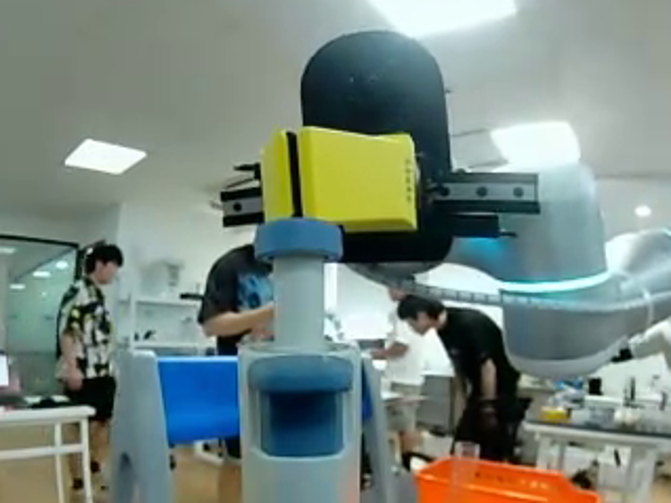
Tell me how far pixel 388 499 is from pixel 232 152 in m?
3.61

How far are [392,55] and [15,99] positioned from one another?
331.4 cm

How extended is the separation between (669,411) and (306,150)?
509.1 centimetres

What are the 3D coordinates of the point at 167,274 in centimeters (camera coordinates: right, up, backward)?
(-188.7, -20.8, -481.2)

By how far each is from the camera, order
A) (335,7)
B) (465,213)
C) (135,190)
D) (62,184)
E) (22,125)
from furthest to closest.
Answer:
1. (135,190)
2. (62,184)
3. (22,125)
4. (335,7)
5. (465,213)

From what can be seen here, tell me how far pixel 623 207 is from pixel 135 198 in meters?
5.16

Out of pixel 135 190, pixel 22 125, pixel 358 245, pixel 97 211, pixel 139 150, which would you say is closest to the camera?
pixel 358 245

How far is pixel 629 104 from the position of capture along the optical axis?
2.38 m

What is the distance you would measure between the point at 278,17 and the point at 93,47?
105.9cm

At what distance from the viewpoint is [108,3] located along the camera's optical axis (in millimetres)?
1802

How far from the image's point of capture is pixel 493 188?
0.17 meters

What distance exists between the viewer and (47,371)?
4796mm

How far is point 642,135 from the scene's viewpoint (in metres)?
2.69

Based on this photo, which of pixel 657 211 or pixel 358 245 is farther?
pixel 657 211

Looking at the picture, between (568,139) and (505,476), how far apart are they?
2.99m

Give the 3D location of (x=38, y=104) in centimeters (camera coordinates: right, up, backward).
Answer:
(-201.7, 119.8, -256.5)

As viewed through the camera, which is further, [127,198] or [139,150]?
[127,198]

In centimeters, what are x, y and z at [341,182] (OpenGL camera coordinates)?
(0.2, 1.6, -9.9)

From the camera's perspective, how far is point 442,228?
0.18 metres

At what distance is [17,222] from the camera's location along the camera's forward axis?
15.501 ft

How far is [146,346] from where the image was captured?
4.45m

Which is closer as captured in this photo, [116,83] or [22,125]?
[116,83]

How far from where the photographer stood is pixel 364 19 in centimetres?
211.4
